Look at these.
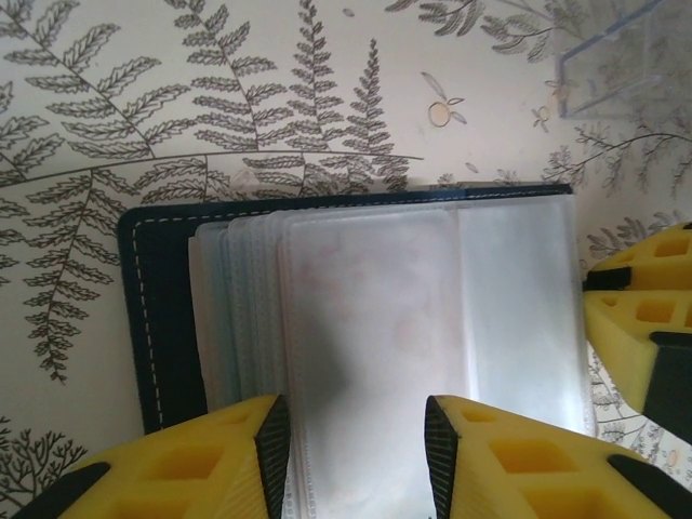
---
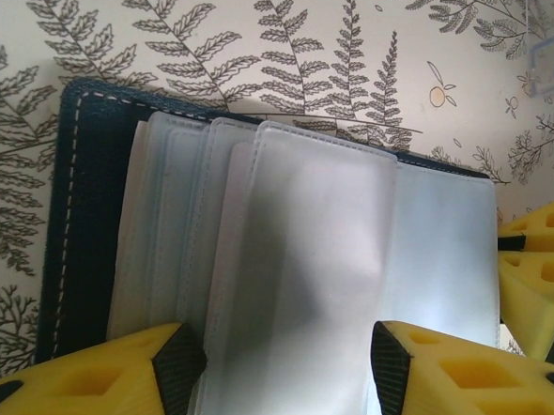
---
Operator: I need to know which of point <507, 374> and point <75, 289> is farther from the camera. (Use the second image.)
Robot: point <75, 289>
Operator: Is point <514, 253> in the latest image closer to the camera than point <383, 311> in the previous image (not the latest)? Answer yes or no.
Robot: no
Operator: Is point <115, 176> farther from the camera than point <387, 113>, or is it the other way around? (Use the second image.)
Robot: point <387, 113>
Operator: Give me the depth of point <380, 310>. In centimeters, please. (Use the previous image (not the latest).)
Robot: 11.0cm
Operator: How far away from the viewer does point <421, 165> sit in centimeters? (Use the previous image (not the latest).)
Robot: 13.2cm
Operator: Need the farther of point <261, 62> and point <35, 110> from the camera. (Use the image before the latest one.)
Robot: point <261, 62>
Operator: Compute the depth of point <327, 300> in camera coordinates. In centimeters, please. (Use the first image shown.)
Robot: 10.3cm
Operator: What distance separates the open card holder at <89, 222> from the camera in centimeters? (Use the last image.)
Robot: 8.4cm
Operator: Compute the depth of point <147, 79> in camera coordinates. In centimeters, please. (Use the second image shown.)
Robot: 9.0cm
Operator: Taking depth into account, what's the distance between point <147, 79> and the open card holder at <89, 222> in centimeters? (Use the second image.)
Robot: 3.8cm
